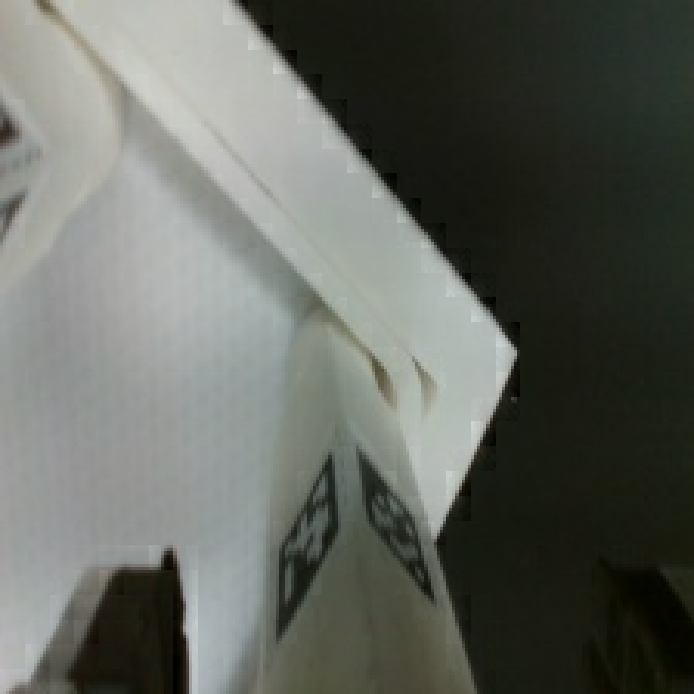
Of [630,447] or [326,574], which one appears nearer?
[326,574]

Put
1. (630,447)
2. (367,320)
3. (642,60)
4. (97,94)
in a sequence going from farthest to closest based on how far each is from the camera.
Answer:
1. (630,447)
2. (642,60)
3. (367,320)
4. (97,94)

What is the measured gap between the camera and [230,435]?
0.191 meters

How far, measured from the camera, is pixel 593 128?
0.607 ft

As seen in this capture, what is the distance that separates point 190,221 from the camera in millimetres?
174

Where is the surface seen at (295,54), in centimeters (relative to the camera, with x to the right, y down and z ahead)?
(-1.9, -5.6, 16.9)

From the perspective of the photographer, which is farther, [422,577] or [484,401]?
[484,401]

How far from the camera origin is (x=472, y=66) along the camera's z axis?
176mm

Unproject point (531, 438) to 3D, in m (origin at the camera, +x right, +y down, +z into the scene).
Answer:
(0.076, 0.023, 0.207)

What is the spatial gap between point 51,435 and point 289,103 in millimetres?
117

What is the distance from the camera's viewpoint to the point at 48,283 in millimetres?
173

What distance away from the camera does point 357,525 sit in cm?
9.6

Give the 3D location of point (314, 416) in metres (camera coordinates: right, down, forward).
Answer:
(-0.011, 0.012, 0.137)

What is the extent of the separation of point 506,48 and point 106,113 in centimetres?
13.3

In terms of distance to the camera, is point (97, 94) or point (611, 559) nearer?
point (97, 94)

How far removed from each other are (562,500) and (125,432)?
18.1cm

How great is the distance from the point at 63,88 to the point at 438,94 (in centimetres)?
11.7

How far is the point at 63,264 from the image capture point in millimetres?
172

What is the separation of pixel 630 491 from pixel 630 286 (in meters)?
0.054

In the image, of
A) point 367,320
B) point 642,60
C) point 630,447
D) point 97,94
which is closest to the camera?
point 97,94

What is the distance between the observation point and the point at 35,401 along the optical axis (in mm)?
180

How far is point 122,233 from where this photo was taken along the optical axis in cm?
17.2

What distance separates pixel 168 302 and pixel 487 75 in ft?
0.409
